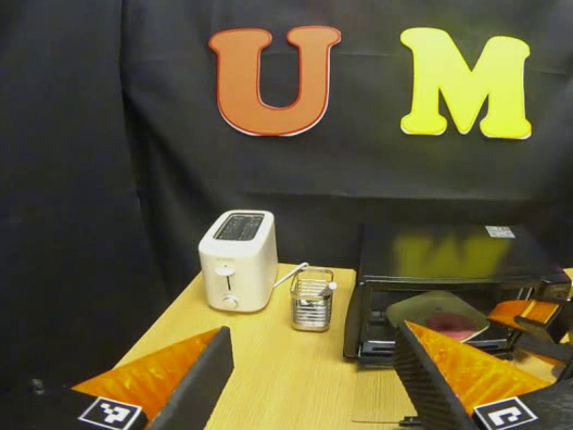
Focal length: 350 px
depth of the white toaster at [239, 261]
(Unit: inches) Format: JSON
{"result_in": 22.9}

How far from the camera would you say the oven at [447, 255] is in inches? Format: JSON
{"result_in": 18.3}

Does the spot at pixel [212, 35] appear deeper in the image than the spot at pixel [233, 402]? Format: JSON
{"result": true}

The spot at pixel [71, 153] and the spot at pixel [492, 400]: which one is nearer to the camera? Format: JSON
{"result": "spot at pixel [492, 400]"}

